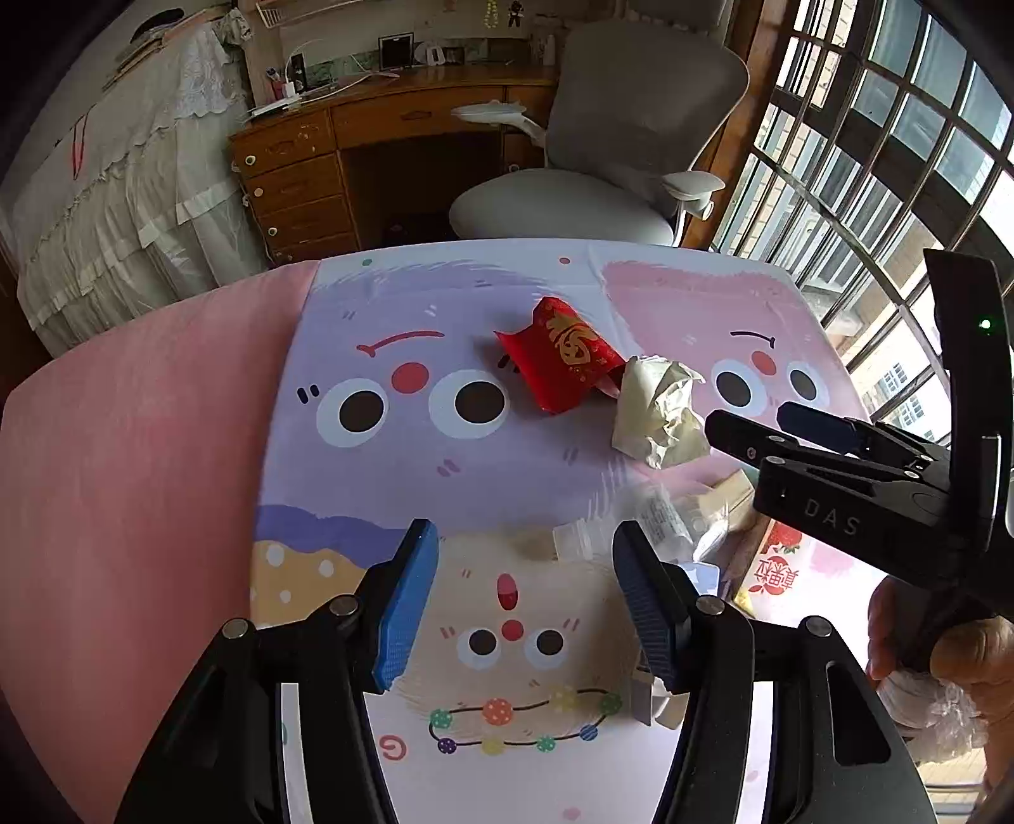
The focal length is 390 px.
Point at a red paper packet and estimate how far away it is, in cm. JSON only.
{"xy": [561, 365], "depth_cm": 31.5}
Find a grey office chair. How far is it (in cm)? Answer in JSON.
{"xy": [603, 191], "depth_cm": 85.5}
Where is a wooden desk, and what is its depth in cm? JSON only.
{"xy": [355, 146], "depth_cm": 83.3}
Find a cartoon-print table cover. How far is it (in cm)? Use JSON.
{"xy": [355, 508], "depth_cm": 27.2}
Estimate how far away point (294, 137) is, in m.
0.73
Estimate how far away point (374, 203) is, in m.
1.07
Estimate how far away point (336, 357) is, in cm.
33.5
